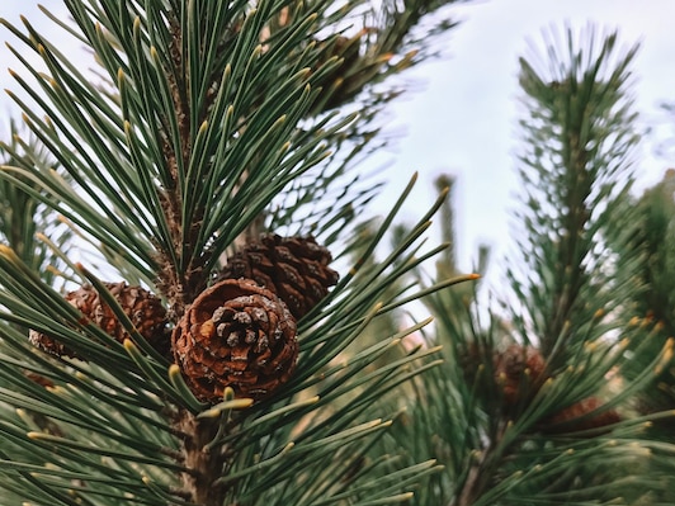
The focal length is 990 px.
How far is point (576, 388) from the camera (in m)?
0.469
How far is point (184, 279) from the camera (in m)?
0.356
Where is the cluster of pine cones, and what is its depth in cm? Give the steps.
Pixel: (223, 318)
Edges: (38, 346), (335, 283)
Span in the image = √((335 - 38)² + (346 - 283)²) = 304 px
True span ≈ 10.1 cm
Distance = focal length · true span / span in the image = 990 · 10.1 / 304 = 32.9 cm
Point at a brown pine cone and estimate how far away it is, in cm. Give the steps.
Pixel: (107, 320)
Edges: (31, 331), (164, 310)
Span in the image = √((164 - 31)² + (331 - 310)²) = 135 px
True span ≈ 4.6 cm
Distance = focal length · true span / span in the image = 990 · 4.6 / 135 = 33.7 cm
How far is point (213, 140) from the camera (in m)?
0.338
